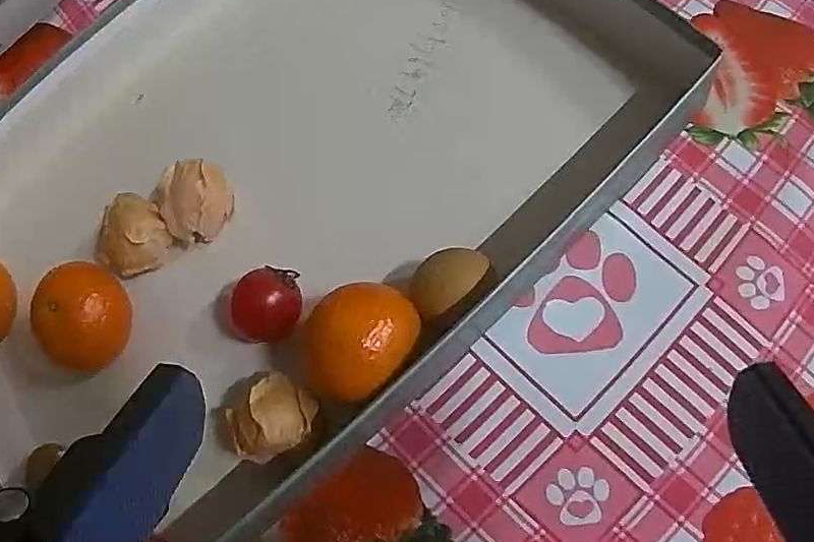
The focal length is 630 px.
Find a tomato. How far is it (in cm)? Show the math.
Pixel: (267, 303)
Endpoints: (266, 266), (266, 341)
Span in pixels = 341 - 266 = 75 px
Real span ≈ 2.4 cm
Depth = focal length * real span / span in pixels = 630 * 2.4 / 75 = 20.2 cm
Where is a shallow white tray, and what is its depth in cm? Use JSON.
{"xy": [403, 73], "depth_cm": 24.6}
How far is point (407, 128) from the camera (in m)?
0.234
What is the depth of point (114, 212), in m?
0.200
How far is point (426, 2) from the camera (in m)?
0.263
